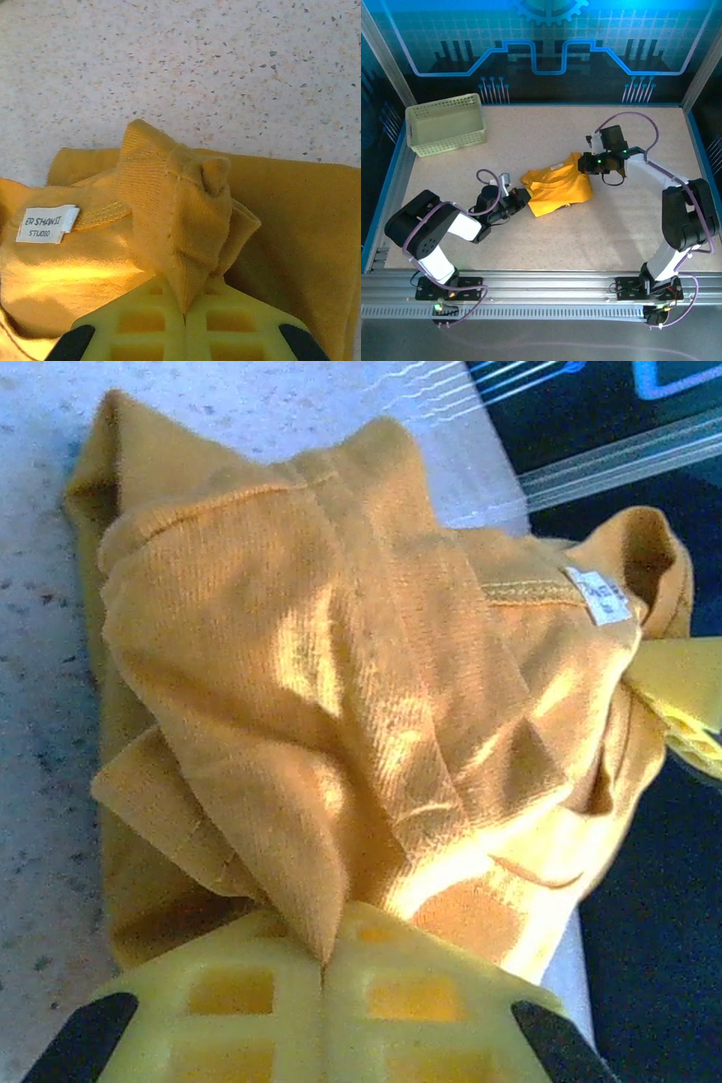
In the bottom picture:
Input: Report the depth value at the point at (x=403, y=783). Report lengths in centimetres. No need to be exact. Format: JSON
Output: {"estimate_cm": 9}
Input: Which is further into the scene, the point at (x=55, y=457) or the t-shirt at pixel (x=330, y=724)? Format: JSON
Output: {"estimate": "point at (x=55, y=457)"}
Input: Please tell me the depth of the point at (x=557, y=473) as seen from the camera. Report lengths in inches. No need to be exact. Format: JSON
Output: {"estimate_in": 30}
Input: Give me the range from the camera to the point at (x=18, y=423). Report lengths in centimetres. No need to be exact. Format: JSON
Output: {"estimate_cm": 12}
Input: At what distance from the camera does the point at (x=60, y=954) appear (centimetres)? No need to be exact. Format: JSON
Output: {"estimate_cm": 11}
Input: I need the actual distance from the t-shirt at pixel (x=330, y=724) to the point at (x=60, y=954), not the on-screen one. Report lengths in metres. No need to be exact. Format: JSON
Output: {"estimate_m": 0.07}
